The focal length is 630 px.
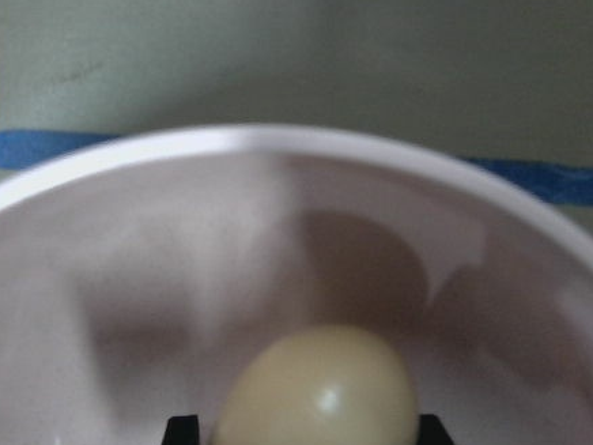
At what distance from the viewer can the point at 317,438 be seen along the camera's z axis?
0.129m

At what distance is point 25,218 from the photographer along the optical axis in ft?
0.480

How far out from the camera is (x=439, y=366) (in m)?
0.160

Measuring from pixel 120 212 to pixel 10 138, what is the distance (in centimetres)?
3.1

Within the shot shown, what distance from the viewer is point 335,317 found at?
0.511 feet

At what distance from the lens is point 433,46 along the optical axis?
148mm

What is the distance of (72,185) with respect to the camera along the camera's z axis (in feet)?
0.477

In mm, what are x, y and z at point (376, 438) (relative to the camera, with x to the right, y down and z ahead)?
(16, 44, 129)

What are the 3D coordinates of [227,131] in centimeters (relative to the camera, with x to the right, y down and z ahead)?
(-1.6, -2.1, 14.7)

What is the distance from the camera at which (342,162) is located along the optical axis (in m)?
0.149

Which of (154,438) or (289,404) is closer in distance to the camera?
(289,404)

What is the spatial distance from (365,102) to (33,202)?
8.2 centimetres

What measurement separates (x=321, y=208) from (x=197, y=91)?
40 millimetres

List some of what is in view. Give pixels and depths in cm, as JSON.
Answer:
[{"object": "tan egg", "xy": [309, 436], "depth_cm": 12.9}]

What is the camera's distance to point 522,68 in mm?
151

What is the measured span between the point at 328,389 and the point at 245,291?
34mm

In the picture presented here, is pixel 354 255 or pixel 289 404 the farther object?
pixel 354 255
